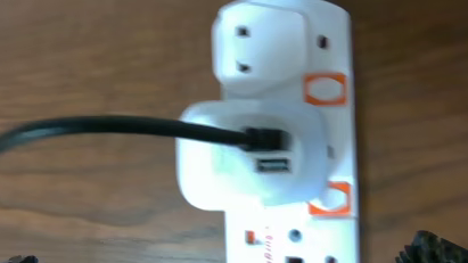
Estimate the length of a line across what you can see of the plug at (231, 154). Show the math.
Physical size ≈ 6.6 cm
Opposite edges: (178, 157), (326, 150)
Size in the image = sqrt((326 - 178)^2 + (157 - 150)^2) = 148 px
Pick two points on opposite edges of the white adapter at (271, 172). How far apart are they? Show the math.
Physical size ≈ 8.8 cm
Opposite edges: (179, 175), (355, 170)
Size in the image = sqrt((355 - 179)^2 + (175 - 170)^2) = 176 px
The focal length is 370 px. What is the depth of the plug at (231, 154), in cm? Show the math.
Depth = focal length * physical size / size in the image = 370 * 6.6 / 148 = 16.5 cm
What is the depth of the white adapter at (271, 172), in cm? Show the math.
Depth = focal length * physical size / size in the image = 370 * 8.8 / 176 = 18.5 cm
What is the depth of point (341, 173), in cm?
18.3
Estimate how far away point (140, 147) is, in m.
0.24
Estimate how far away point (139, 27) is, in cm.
24.4
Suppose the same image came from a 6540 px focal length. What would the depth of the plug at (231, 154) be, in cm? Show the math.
Depth = focal length * physical size / size in the image = 6540 * 6.6 / 148 = 291.6 cm
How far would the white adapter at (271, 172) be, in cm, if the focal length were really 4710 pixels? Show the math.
Depth = focal length * physical size / size in the image = 4710 * 8.8 / 176 = 235.5 cm
